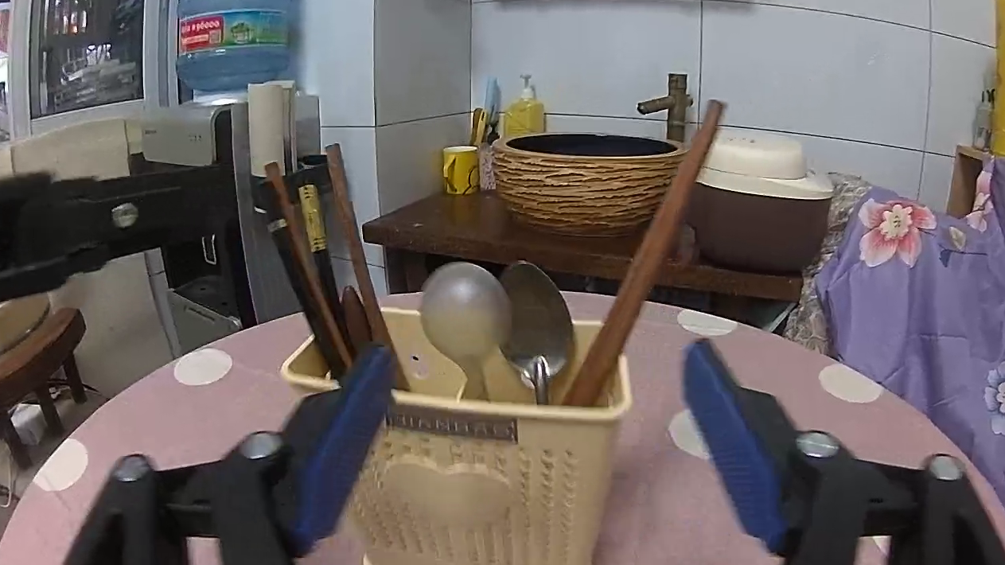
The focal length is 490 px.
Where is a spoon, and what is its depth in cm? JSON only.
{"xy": [464, 302], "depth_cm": 19.8}
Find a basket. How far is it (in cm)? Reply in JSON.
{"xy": [481, 500], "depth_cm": 18.3}
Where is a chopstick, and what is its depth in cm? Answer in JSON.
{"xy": [592, 378], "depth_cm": 19.9}
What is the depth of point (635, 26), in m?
1.085
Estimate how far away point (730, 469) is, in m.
0.086
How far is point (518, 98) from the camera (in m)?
1.182
